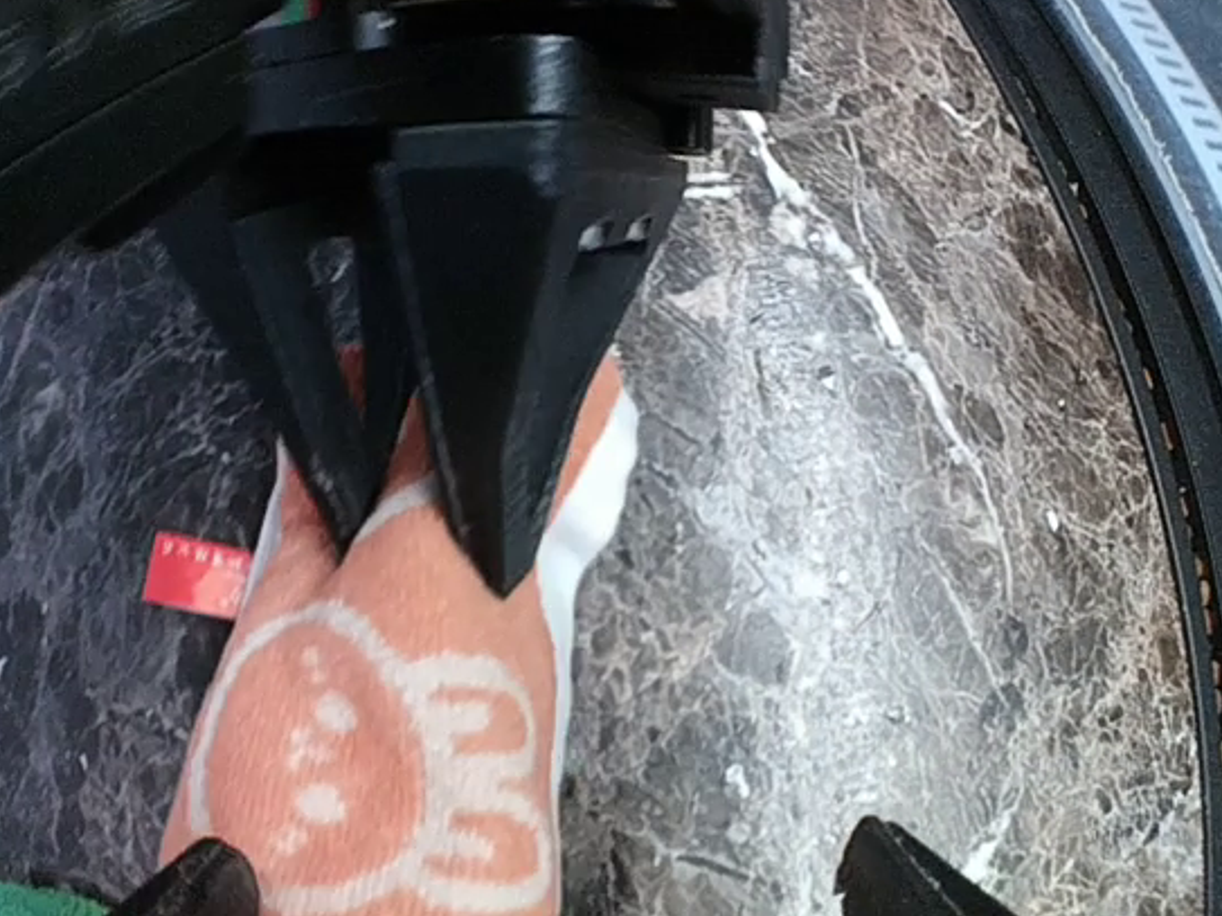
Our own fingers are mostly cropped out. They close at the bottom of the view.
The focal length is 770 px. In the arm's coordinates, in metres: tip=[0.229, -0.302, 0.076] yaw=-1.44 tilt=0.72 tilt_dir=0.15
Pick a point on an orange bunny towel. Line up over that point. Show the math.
Orange bunny towel: at (379, 739)
Going straight down, the gripper lands at: (551, 871)
Error right in the picture: about -0.025 m
Error up in the picture: about 0.019 m
Picture right, in the arm's axes = (cos(yaw), sin(yaw)) = (cos(-1.44), sin(-1.44)) = (0.130, -0.991)
Picture up, in the arm's axes = (-sin(yaw), cos(yaw)) = (0.991, 0.130)
Move = error right * picture right + error up * picture up = -0.025 * (0.130, -0.991) + 0.019 * (0.991, 0.130) = (0.016, 0.027) m
New position = tip + move = (0.229, -0.302) + (0.016, 0.027) = (0.245, -0.275) m
Distance to move = sqrt(0.016^2 + 0.027^2) = 0.031 m
Lined up before moving (within 0.02 m)? 0.031 >= 0.02, so no
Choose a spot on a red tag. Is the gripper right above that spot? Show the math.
Red tag: at (194, 577)
Going straight down, the gripper lands at: (551, 871)
Error right in the picture: about -0.077 m
Error up in the picture: about 0.049 m
Picture right, in the arm's axes = (cos(yaw), sin(yaw)) = (cos(-1.44), sin(-1.44)) = (0.130, -0.991)
Picture up, in the arm's axes = (-sin(yaw), cos(yaw)) = (0.991, 0.130)
Move = error right * picture right + error up * picture up = -0.077 * (0.130, -0.991) + 0.049 * (0.991, 0.130) = (0.039, 0.083) m
New position = tip + move = (0.229, -0.302) + (0.039, 0.083) = (0.268, -0.219) m
Distance to move = sqrt(0.039^2 + 0.083^2) = 0.092 m
Lined up (within 0.02 m)? 0.092 >= 0.02, so no
